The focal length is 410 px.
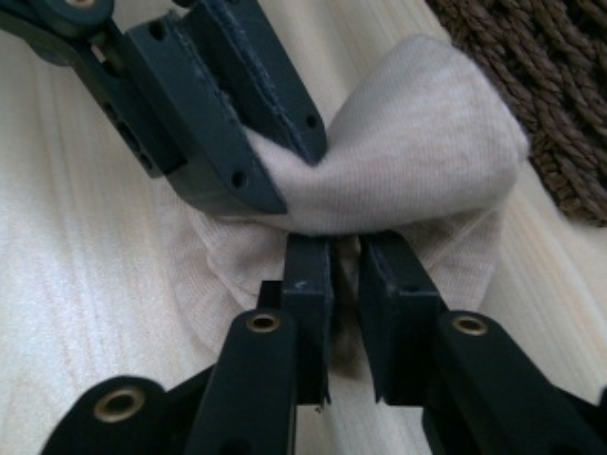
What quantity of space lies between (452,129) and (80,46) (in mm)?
62

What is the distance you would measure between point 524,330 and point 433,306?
2.98 inches

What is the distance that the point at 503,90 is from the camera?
14.3 cm

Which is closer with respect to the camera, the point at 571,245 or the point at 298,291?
the point at 298,291

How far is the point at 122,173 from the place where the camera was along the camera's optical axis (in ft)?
0.42

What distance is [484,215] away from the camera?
82 millimetres

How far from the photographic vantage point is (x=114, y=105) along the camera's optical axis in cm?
7.0

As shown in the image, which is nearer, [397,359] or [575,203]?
[397,359]

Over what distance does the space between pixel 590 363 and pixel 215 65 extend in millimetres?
131

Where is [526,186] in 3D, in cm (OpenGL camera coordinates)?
(7.7, 1.4, -14.2)

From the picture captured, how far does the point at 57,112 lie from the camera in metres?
0.13

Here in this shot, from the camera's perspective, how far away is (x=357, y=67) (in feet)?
0.51

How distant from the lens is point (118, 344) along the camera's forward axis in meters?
0.11

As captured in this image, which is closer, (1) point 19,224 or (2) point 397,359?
(2) point 397,359

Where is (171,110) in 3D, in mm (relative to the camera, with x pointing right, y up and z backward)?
(-22, 19, -67)

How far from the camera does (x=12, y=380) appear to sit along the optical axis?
0.335ft

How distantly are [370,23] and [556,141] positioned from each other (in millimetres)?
84
